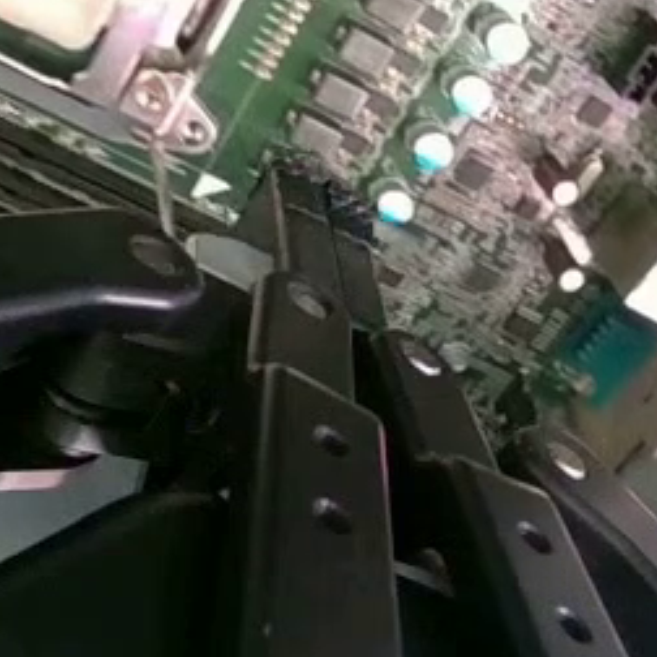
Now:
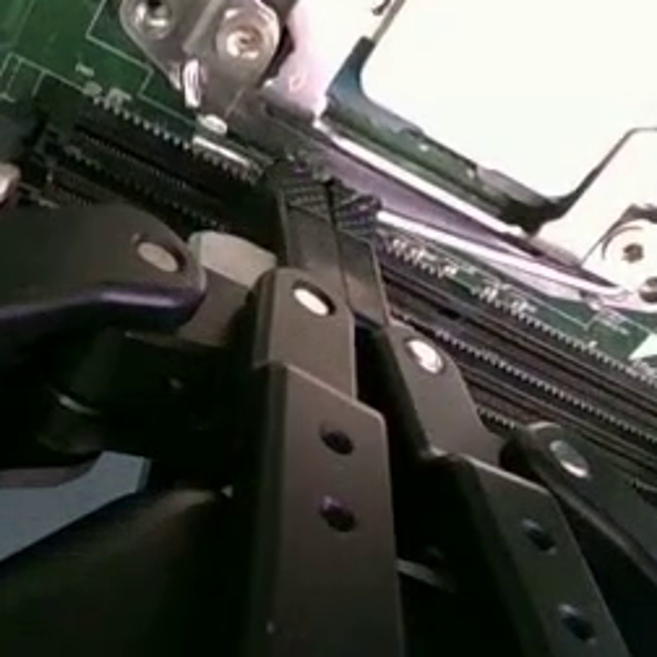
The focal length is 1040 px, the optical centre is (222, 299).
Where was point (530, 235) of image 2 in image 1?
[70, 85]
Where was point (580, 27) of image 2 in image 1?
out of view
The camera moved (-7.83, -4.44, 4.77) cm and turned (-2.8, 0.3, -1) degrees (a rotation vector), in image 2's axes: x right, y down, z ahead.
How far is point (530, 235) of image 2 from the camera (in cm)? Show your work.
In image 1: (70, 85)
Lens distortion: small
With the camera's turn undone = (70, 85) rotated by (2.8, -0.3, 1) degrees = (67, 29)
Disparity in x = 67 - 530 = -463 px
Pixels from centre = 67 - 222 = -155 px
Depth = (focal length * move right - pixels from centre * move ahead) / disparity = (1040 * (-7.83) - (-155) * 4.77) / (-463) = (-8143.2 - (-739.35)) / (-463) = -7403.85 / (-463) = 16.0 cm
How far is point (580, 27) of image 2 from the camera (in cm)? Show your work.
In image 1: out of view, so can't triangulate
Estimated depth ≈ 14.0 cm
